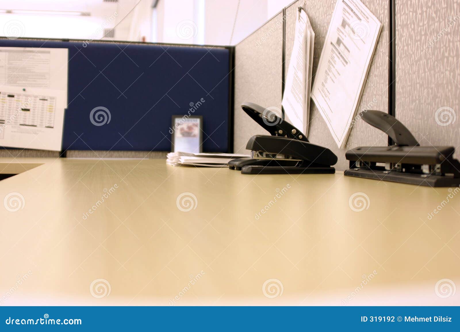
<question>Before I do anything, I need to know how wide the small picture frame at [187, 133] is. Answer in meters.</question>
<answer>0.093</answer>
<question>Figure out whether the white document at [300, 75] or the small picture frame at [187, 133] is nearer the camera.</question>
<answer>white document</answer>
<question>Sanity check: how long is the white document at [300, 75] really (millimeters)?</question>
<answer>261</answer>
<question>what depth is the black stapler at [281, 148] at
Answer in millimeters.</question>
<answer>1031</answer>
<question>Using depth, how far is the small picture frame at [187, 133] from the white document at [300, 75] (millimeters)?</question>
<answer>531</answer>
